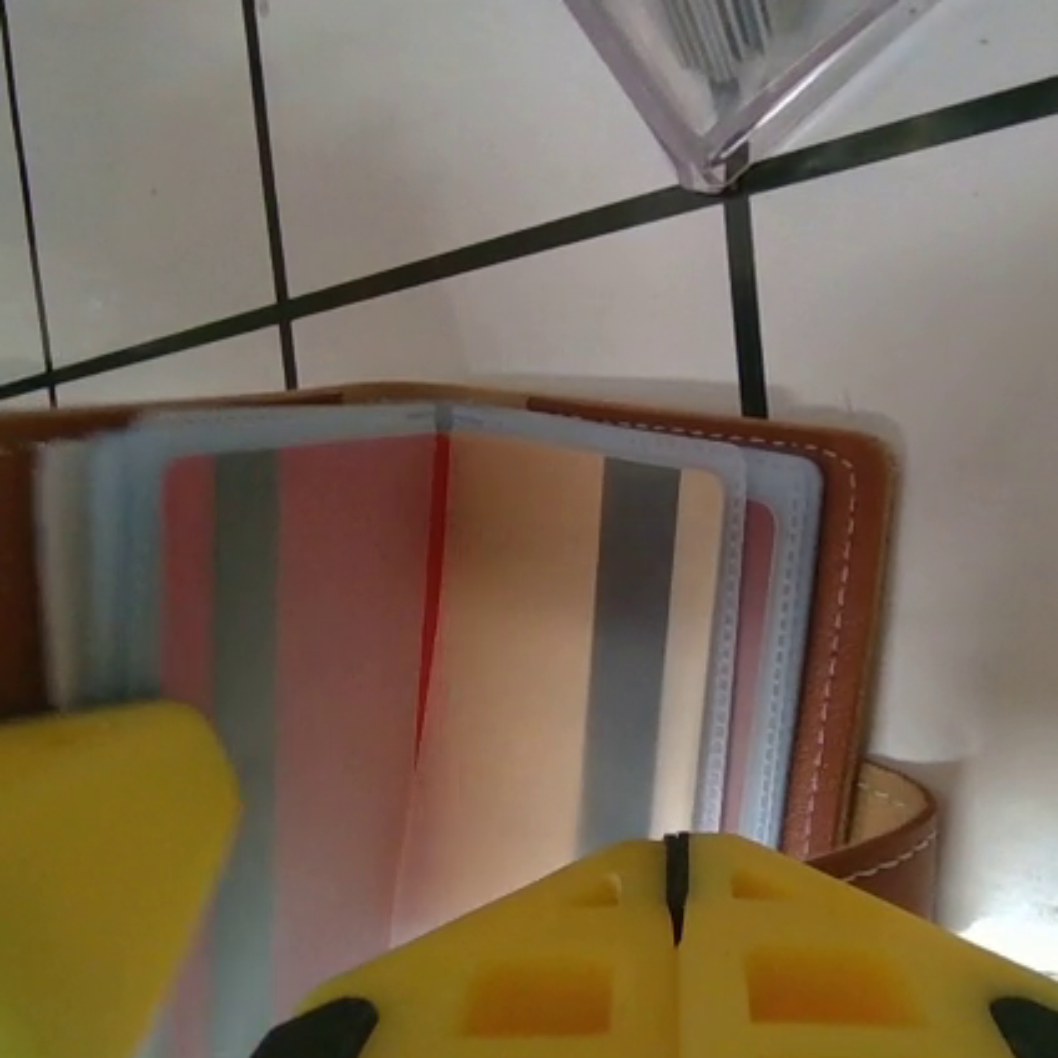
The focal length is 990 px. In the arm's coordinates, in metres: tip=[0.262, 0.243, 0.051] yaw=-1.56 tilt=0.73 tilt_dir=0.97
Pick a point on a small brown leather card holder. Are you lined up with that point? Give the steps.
Small brown leather card holder: pixel (834, 597)
Spot straight below the gripper: (849, 790)
Gap right in the picture ≈ -0.002 m
Gap up in the picture ≈ 0.024 m
Picture right, in the arm's axes = (cos(yaw), sin(yaw)) = (cos(-1.56), sin(-1.56)) = (0.011, -1.000)
Picture up, in the arm's axes = (-sin(yaw), cos(yaw)) = (1.000, 0.011)
Move = gap right * picture right + gap up * picture up = -0.002 * (0.011, -1.000) + 0.024 * (1.000, 0.011) = (0.024, 0.002) m
New position = tip + move = (0.262, 0.243) + (0.024, 0.002) = (0.286, 0.245) m
Distance to move = sqrt(0.024^2 + 0.002^2) = 0.024 m
Lined up (within 0.02 m)? 0.024 >= 0.02, so no
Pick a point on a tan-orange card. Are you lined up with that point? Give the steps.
Tan-orange card: pixel (515, 645)
Spot straight below the gripper: (849, 790)
Gap right in the picture ≈ -0.054 m
Gap up in the picture ≈ 0.014 m
Picture right, in the arm's axes = (cos(yaw), sin(yaw)) = (cos(-1.56), sin(-1.56)) = (0.011, -1.000)
Picture up, in the arm's axes = (-sin(yaw), cos(yaw)) = (1.000, 0.011)
Move = gap right * picture right + gap up * picture up = -0.054 * (0.011, -1.000) + 0.014 * (1.000, 0.011) = (0.013, 0.054) m
New position = tip + move = (0.262, 0.243) + (0.013, 0.054) = (0.275, 0.297) m
Distance to move = sqrt(0.013^2 + 0.054^2) = 0.056 m
Lined up (within 0.02 m)? 0.056 >= 0.02, so no
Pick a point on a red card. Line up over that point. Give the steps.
Red card: pixel (348, 645)
Spot straight below the gripper: (849, 790)
Gap right in the picture ≈ -0.068 m
Gap up in the picture ≈ 0.016 m
Picture right, in the arm's axes = (cos(yaw), sin(yaw)) = (cos(-1.56), sin(-1.56)) = (0.011, -1.000)
Picture up, in the arm's axes = (-sin(yaw), cos(yaw)) = (1.000, 0.011)
Move = gap right * picture right + gap up * picture up = -0.068 * (0.011, -1.000) + 0.016 * (1.000, 0.011) = (0.015, 0.068) m
New position = tip + move = (0.262, 0.243) + (0.015, 0.068) = (0.277, 0.311) m
Distance to move = sqrt(0.015^2 + 0.068^2) = 0.070 m
Lined up before the move (within 0.02 m)? 0.070 >= 0.02, so no
